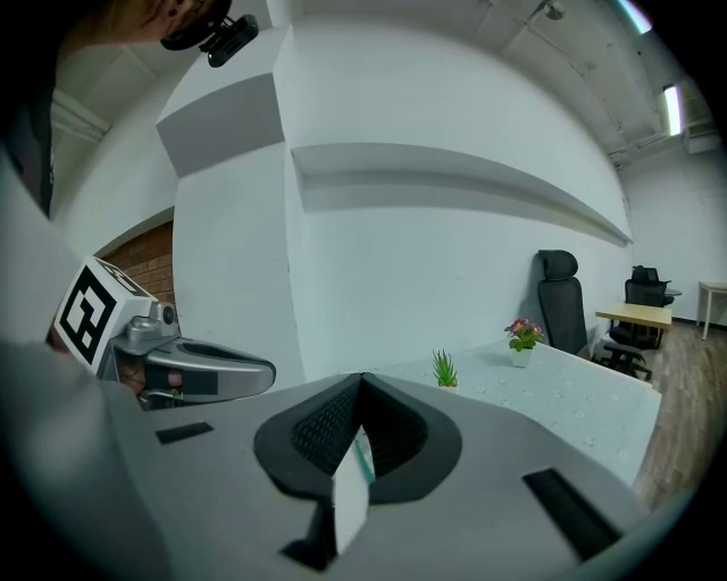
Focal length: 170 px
camera to the spot at pixel (500, 187) distance pls
Answer in m. Answer: 0.652
Which of these two is further from the camera: the spot at pixel (244, 302), the spot at pixel (367, 154)? Answer: spot at pixel (367, 154)
Identify whichever of the spot at pixel (351, 152) and the spot at pixel (208, 236) lies farther from the camera. Answer: spot at pixel (351, 152)
Assess if the spot at pixel (224, 394) is at a larger distance from the camera than the spot at pixel (459, 379). Answer: No
Could you work out the distance between the spot at pixel (500, 187) and the spot at pixel (208, 236), in m? Answer: 1.208
Tell me how far it is between the spot at pixel (351, 152) and the spot at pixel (459, 379). Answer in m. Answer: 0.780
